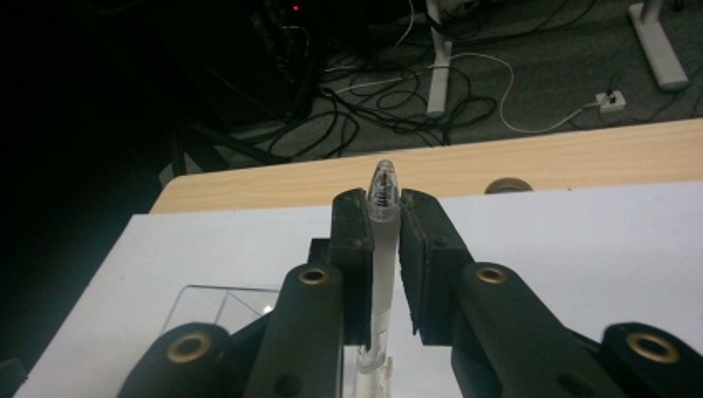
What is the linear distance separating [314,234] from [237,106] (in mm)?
1333

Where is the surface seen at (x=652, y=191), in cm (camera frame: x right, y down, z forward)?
(26.4, -0.6, 31.3)

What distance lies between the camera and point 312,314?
0.061 meters

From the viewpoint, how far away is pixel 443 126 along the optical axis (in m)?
1.365

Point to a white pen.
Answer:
[382,249]

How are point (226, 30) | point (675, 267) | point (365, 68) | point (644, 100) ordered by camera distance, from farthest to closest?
point (365, 68), point (226, 30), point (644, 100), point (675, 267)

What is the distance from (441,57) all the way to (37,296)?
1.673 meters

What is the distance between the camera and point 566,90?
4.179ft

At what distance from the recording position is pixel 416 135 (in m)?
1.389

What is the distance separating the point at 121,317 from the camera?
441 mm

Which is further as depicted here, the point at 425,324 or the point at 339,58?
the point at 339,58

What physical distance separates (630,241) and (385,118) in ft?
4.182

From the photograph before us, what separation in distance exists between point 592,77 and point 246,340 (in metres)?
1.553

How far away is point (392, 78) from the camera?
1666 mm

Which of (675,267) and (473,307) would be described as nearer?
(473,307)

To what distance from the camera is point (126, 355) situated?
1.324 ft

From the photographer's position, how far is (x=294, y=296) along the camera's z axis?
65 millimetres

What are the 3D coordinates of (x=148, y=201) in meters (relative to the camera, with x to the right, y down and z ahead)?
(-0.808, 0.013, 1.433)
